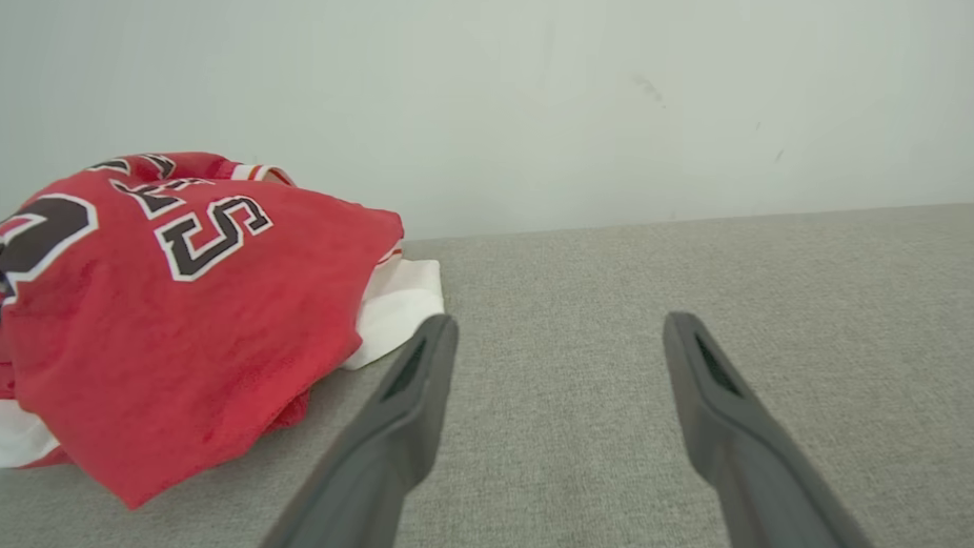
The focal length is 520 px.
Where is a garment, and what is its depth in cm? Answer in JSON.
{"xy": [190, 329], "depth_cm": 19.3}
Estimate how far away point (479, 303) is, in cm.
33.2
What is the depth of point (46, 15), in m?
0.48
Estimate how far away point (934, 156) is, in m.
0.62
